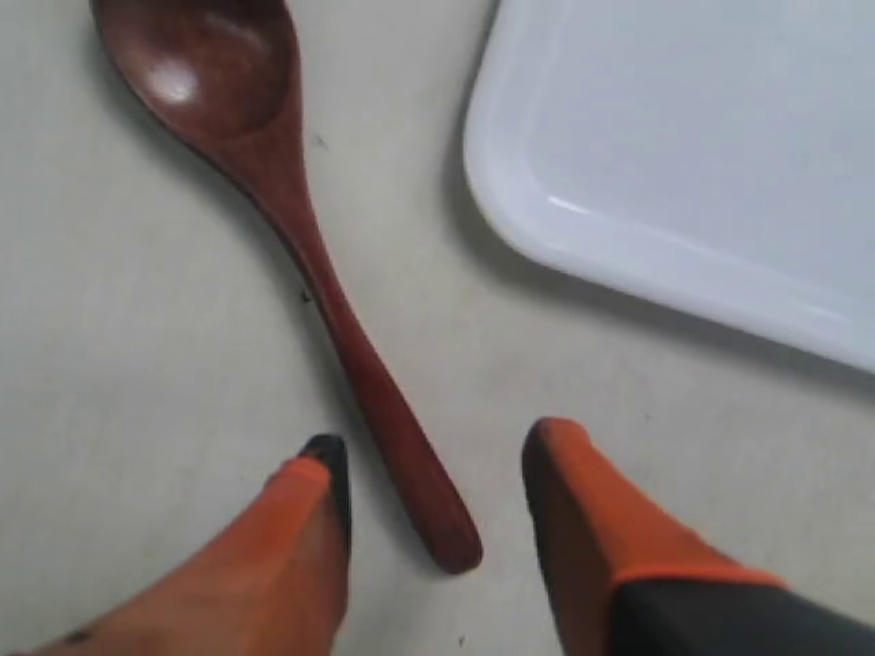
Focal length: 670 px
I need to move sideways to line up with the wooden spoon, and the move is 5.2 cm left.
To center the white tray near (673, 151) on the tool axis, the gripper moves 6.4 cm right and 4.7 cm up.
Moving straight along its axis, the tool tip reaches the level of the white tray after 8.6 cm.
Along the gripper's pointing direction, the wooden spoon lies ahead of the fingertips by 6.5 cm.
